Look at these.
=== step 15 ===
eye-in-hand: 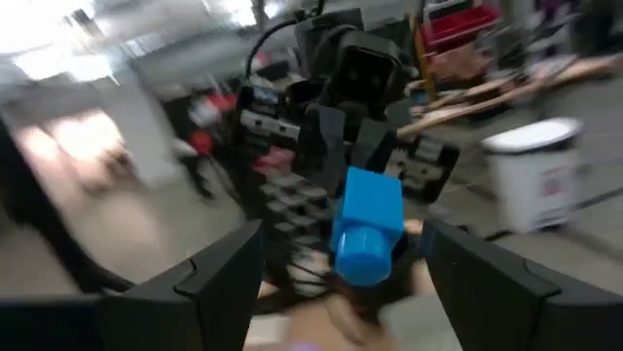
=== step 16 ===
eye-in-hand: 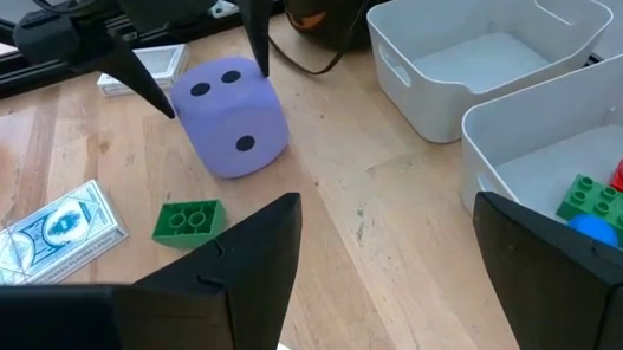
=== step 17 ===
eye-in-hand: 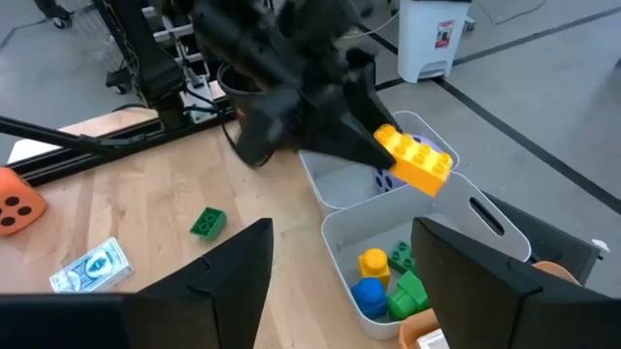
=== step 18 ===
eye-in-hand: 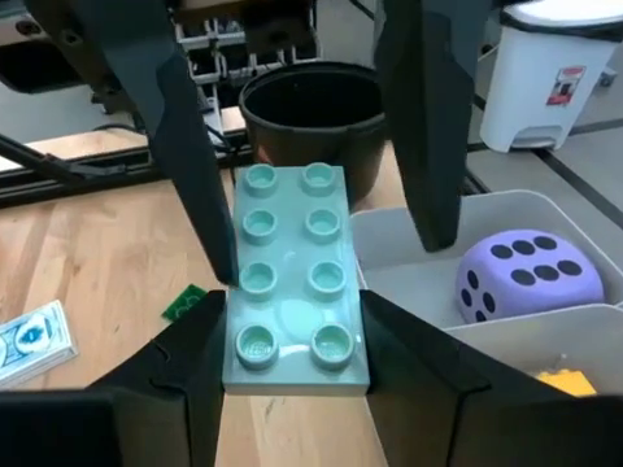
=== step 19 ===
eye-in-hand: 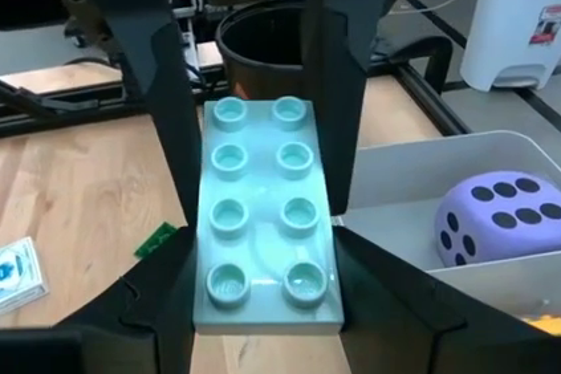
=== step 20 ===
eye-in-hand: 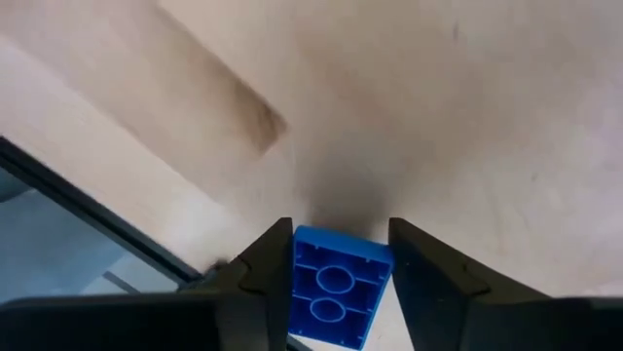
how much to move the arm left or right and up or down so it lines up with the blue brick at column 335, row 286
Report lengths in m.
left by 0.003 m, then down by 0.013 m
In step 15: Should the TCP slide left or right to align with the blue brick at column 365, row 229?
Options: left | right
right
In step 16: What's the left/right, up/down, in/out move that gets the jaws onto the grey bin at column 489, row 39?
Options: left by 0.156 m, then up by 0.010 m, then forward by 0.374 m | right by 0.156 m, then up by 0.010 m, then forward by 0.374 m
right by 0.156 m, then up by 0.010 m, then forward by 0.374 m
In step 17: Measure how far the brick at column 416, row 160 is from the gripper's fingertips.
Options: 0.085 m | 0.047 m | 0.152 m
0.152 m
